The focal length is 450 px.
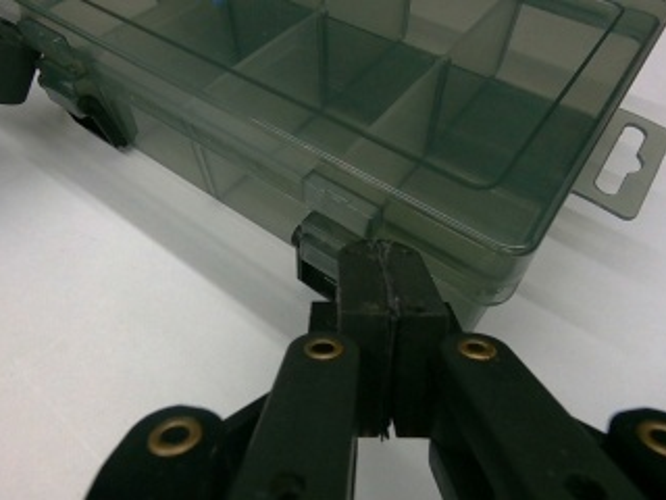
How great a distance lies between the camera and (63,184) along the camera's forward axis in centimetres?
16.9

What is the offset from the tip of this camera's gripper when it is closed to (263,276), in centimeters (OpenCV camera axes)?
(-3.2, 0.2, 3.3)

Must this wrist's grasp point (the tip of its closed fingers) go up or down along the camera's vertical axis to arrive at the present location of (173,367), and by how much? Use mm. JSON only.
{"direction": "down", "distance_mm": 27}

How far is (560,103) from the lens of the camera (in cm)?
12.0

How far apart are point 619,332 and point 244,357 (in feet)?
0.361

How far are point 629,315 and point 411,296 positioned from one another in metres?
0.099

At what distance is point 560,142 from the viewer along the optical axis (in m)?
0.110

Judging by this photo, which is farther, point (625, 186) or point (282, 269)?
point (282, 269)

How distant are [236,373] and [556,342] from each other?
0.304 feet

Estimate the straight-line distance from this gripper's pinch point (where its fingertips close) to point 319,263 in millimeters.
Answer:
15

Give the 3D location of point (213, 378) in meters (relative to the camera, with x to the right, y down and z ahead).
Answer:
(-0.033, 0.036, 0.126)

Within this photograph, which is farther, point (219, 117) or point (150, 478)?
point (219, 117)

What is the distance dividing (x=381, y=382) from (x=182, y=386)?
74mm

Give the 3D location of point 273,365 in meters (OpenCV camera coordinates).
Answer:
(-0.017, 0.033, 0.128)

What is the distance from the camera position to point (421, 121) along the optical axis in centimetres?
14.5

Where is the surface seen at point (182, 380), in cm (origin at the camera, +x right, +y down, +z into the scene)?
(-4.2, 3.6, 12.6)

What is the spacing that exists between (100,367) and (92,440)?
0.78 inches

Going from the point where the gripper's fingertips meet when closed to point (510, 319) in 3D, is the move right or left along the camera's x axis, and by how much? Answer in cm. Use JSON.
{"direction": "right", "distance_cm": 4.4}

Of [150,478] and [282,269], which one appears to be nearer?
[150,478]

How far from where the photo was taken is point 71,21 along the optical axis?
141 millimetres

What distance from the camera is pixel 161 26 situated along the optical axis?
0.161m

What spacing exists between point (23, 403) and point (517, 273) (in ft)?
0.430

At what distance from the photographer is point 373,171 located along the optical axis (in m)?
0.102

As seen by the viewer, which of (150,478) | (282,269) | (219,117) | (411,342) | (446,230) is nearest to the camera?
(150,478)

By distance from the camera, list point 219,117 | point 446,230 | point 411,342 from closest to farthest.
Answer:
point 411,342
point 446,230
point 219,117

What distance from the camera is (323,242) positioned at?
0.103 metres

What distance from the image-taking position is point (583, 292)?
14.0cm
